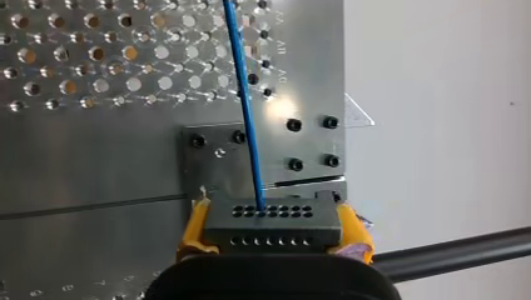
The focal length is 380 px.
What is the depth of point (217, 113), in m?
0.266
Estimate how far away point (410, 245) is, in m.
0.376
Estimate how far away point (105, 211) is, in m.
0.258
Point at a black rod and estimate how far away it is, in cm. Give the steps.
Pixel: (413, 264)
Edges: (451, 242), (456, 270)
Size in the image = √((456 − 451)² + (270 − 242)²) = 28 px
True size ≈ 2.8 cm
Distance from the camera = focal length × true size / size in the image = 380 × 2.8 / 28 = 38.0 cm
